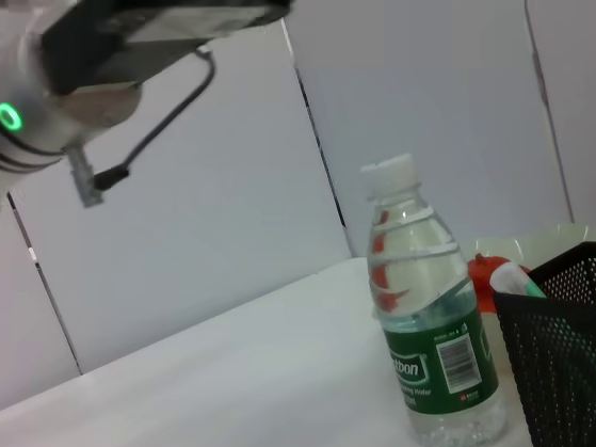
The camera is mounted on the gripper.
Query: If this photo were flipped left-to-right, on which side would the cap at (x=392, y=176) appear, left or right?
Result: left
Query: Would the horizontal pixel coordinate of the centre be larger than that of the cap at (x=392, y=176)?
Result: no
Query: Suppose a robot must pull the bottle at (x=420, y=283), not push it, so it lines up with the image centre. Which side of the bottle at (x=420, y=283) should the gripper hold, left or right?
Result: left
